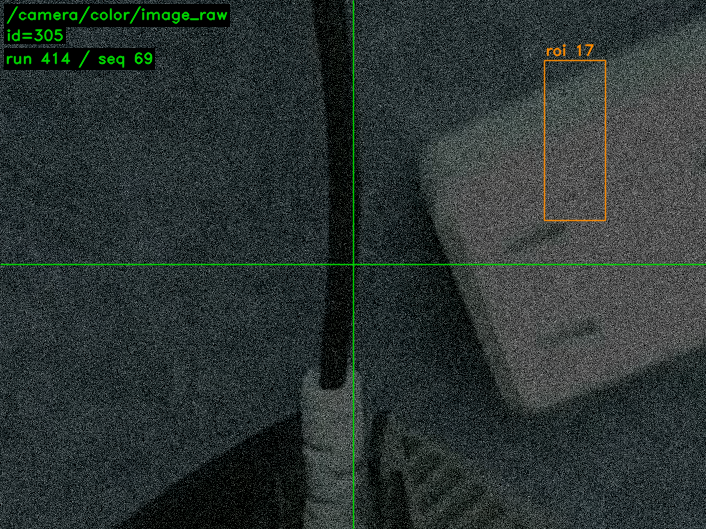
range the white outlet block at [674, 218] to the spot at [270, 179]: 49 mm
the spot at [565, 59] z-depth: 120 mm
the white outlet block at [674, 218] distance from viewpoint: 106 mm
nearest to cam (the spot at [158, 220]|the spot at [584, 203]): the spot at [584, 203]
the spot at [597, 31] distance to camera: 118 mm
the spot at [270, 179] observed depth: 124 mm
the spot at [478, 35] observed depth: 118 mm
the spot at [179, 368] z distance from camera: 134 mm
